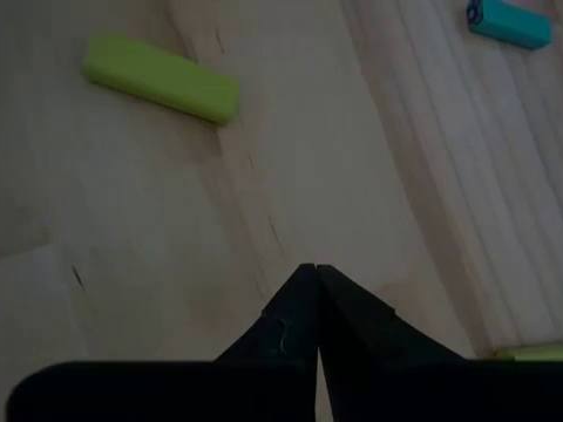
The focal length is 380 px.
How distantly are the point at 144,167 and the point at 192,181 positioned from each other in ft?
0.083

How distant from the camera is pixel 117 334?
178 mm

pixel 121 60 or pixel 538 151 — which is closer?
pixel 121 60

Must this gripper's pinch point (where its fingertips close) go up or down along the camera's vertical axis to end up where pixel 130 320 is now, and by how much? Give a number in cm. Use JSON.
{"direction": "down", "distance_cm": 3.3}

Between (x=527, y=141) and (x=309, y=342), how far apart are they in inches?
12.54

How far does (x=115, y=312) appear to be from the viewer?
0.179 meters

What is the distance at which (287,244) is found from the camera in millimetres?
216

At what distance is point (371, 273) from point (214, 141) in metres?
0.122

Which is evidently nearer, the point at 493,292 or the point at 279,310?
the point at 279,310

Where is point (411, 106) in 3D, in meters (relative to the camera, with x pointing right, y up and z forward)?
(0.090, 0.073, 0.265)

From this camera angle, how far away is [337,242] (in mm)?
228

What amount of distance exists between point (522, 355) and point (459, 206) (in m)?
0.109

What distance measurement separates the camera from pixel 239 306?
7.90 inches

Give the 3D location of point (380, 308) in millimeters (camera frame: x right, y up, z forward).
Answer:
(20, -19, 75)

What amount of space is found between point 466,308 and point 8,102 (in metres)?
0.289

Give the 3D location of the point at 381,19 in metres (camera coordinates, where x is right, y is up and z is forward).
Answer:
(0.071, 0.135, 0.268)

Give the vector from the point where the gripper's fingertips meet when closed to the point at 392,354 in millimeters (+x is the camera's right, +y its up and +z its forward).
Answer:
(7, -3, -51)

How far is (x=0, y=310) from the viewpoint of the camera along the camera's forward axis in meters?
0.163

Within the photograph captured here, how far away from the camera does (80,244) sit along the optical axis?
178 mm

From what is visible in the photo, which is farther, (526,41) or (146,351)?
(526,41)

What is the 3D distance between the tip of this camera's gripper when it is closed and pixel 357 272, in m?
0.126

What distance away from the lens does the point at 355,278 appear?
0.749 feet

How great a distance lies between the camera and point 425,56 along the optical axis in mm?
277

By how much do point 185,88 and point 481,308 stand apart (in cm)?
23.6

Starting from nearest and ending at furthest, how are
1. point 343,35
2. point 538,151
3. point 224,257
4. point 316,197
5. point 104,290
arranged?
1. point 104,290
2. point 224,257
3. point 316,197
4. point 343,35
5. point 538,151

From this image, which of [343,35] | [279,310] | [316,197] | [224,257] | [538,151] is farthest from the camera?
[538,151]

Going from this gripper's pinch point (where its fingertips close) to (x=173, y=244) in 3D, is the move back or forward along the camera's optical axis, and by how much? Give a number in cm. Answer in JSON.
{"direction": "forward", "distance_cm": 8.4}
